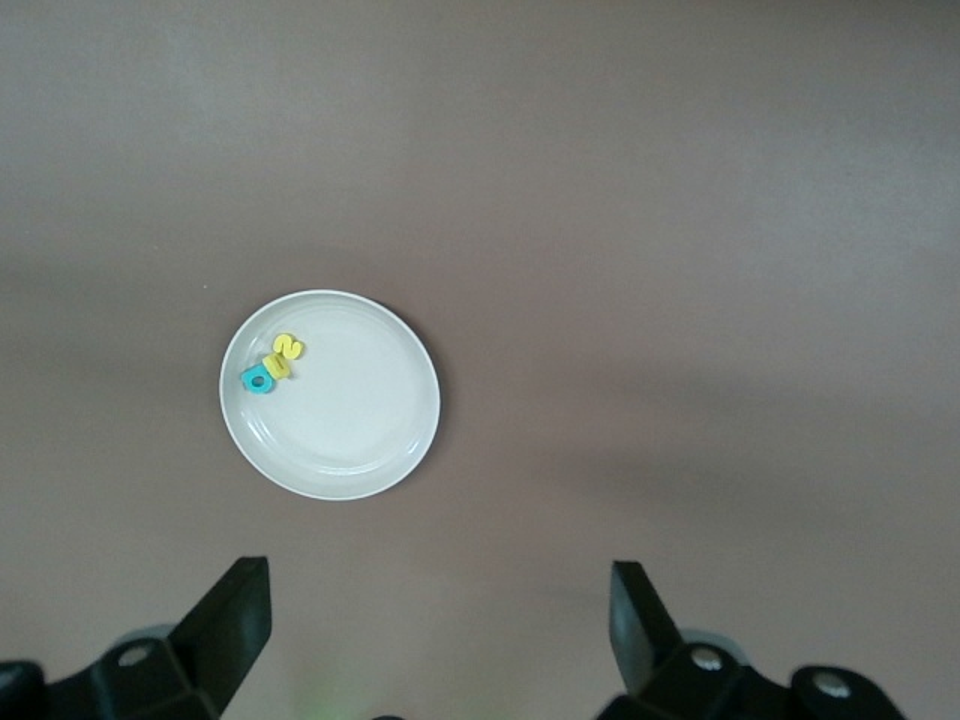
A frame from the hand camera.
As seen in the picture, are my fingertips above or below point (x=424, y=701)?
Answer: Above
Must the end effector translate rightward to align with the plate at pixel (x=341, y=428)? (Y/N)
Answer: N
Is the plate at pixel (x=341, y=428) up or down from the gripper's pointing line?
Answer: Down
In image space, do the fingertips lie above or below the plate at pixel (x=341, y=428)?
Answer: Below
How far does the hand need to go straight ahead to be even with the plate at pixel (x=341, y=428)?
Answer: Approx. 15 in
